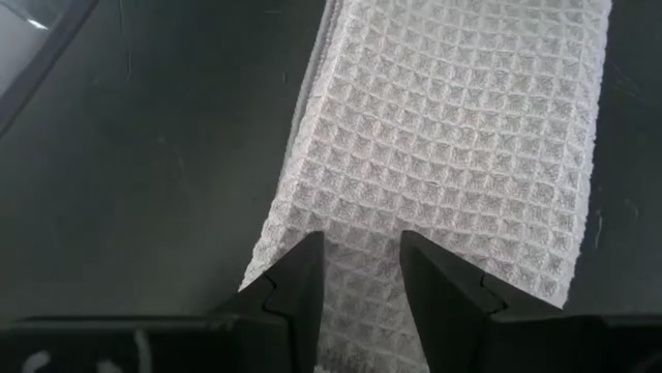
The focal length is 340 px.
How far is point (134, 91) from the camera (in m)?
0.137
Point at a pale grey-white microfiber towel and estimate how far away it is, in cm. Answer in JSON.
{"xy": [445, 136], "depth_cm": 12.2}
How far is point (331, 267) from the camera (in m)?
0.112
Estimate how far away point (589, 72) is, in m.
0.118
